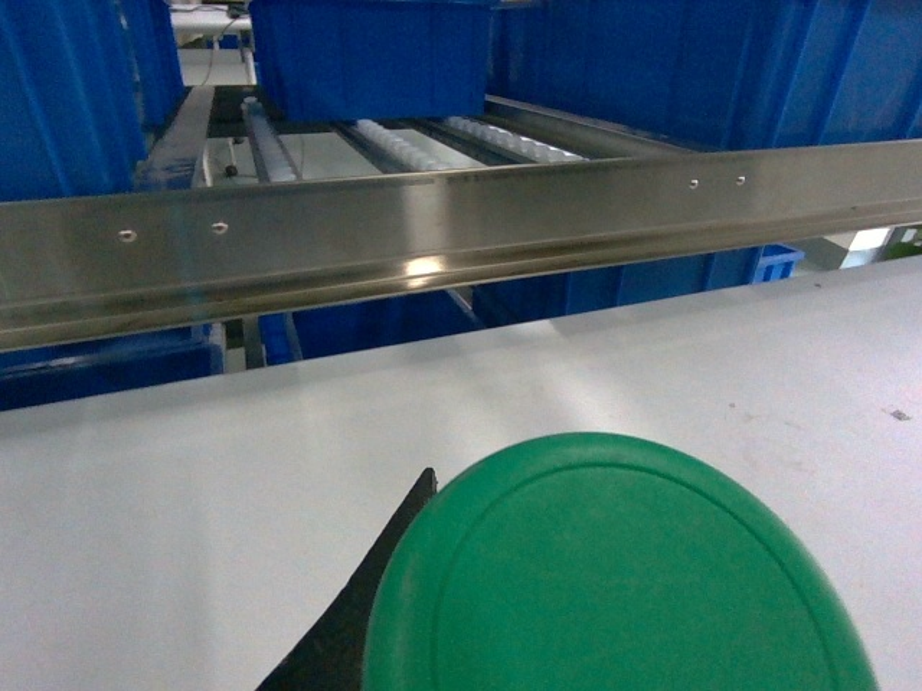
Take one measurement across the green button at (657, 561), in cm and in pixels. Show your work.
Real size ≈ 5.5 cm
Edges: (388, 561), (814, 561)
Size in the image = 814 - 388 = 426 px
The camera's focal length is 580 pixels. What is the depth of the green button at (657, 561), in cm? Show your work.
Distance = focal length × real size / size in the image = 580 × 5.5 / 426 = 7.5 cm
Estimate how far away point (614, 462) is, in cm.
8.0
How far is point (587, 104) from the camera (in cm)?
81.6
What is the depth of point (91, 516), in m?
0.382
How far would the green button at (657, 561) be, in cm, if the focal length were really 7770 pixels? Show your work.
Distance = focal length × real size / size in the image = 7770 × 5.5 / 426 = 100.3 cm
